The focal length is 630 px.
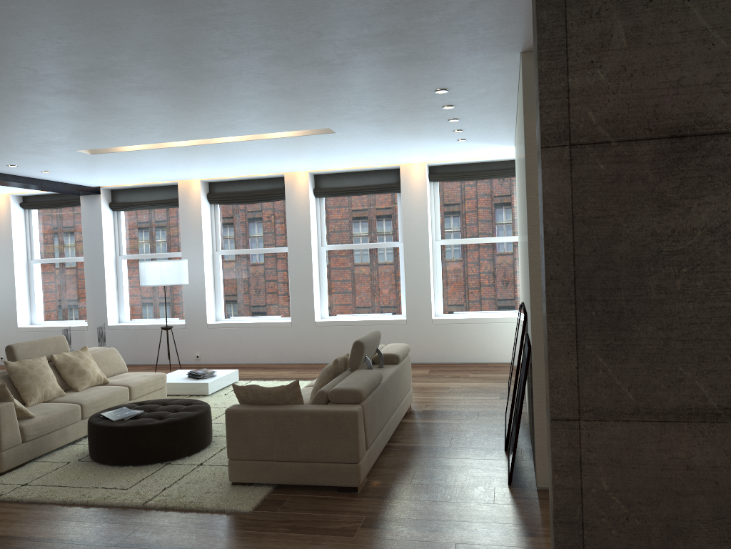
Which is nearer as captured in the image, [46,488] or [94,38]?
[94,38]

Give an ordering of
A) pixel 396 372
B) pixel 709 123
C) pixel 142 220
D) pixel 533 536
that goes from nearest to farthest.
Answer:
pixel 709 123 → pixel 533 536 → pixel 396 372 → pixel 142 220

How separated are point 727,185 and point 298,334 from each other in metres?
8.23

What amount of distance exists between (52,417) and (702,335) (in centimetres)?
536

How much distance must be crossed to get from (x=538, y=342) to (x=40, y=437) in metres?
4.30

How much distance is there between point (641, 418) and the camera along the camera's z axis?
7.51ft

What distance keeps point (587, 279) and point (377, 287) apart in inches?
305

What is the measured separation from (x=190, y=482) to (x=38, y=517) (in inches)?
39.9

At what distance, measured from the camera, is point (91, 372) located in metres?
6.75

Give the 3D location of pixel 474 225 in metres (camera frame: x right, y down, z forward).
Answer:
(1.67, -0.75, 9.70)

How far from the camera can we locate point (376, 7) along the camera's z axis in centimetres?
342

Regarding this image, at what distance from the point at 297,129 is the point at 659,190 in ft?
15.7

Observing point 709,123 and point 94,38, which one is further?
point 94,38

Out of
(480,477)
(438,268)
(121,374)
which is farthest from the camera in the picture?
(438,268)

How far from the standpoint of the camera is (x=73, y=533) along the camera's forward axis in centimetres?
398

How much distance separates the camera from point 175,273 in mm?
9243

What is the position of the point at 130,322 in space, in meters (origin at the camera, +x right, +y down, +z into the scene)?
(-4.08, 0.84, 11.01)

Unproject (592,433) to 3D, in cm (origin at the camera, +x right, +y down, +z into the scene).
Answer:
(84, 58, 233)

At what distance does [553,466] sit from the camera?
2362 millimetres

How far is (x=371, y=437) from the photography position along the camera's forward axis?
15.9ft

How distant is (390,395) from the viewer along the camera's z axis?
5.62 m

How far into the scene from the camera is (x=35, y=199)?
445 inches

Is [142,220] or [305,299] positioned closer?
[305,299]
